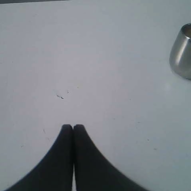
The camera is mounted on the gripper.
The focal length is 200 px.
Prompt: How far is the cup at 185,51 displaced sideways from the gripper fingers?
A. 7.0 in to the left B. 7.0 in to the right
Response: B

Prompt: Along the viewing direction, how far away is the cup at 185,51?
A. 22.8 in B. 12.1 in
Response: B

